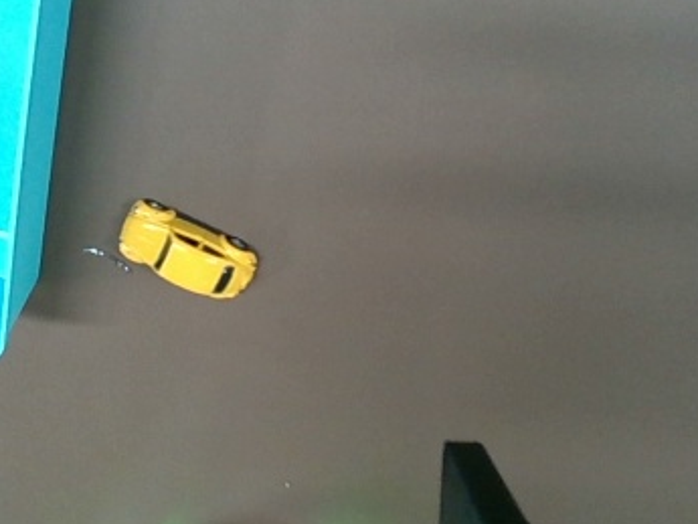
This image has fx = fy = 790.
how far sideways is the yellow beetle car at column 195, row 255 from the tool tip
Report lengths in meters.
left 0.040 meters

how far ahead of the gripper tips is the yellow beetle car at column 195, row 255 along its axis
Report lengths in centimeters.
42.4 centimeters

